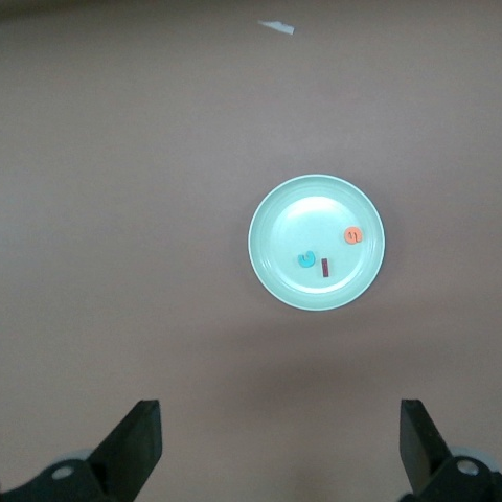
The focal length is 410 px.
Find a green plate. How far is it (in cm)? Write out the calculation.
Pixel: (302, 243)
Opposite edges: (268, 194), (363, 290)
Apparent size = √((363 - 268)² + (290 - 194)²) = 135 px
Real size ≈ 19.7 cm
Distance from the camera = focal length × real size / apparent size = 410 × 19.7 / 135 = 59.8 cm
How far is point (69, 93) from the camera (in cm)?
60.0
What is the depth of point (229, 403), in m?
0.635
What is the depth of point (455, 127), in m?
0.595
